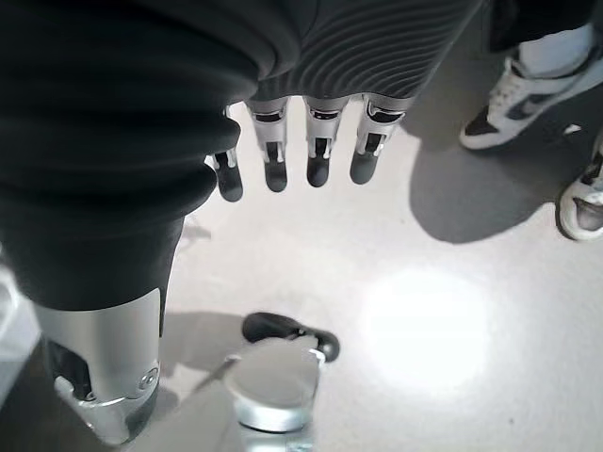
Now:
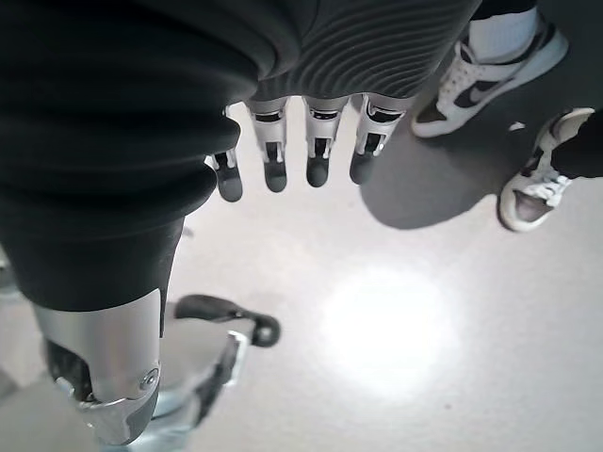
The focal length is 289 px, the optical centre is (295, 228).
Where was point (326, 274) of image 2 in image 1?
[380, 291]
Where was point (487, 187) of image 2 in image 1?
[544, 196]
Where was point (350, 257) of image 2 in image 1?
[402, 273]
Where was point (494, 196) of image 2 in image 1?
[552, 204]
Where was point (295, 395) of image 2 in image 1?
[356, 409]
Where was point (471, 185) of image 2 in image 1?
[526, 194]
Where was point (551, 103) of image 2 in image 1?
out of view
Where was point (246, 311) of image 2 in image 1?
[307, 328]
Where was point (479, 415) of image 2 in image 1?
[543, 429]
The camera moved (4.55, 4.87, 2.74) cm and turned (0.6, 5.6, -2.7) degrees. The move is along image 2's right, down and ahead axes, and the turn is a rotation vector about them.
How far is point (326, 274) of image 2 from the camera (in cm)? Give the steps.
In image 1: (380, 291)
Lens distortion: small
With the camera's turn undone = (380, 291) rotated by (-0.6, -5.6, 2.7) degrees = (347, 296)
Shift in y = 296 - 274 = 22 px
Pixels from centre = 296 - 228 = 68 px
Depth = (focal length · move down - pixels from centre · move ahead) / shift = (289 · 4.87 - 68 · 2.74) / 22 = (1407.43 - 186.32) / 22 = 1221.11 / 22 = 55.5 cm
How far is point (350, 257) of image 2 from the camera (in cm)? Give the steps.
In image 1: (402, 273)
Lens distortion: small
With the camera's turn undone = (402, 273) rotated by (-0.6, -5.6, 2.7) degrees = (369, 279)
Shift in y = 279 - 257 = 22 px
Pixels from centre = 279 - 228 = 51 px
Depth = (focal length · move down - pixels from centre · move ahead) / shift = (289 · 4.87 - 51 · 2.74) / 22 = (1407.43 - 139.74) / 22 = 1267.69 / 22 = 57.6 cm
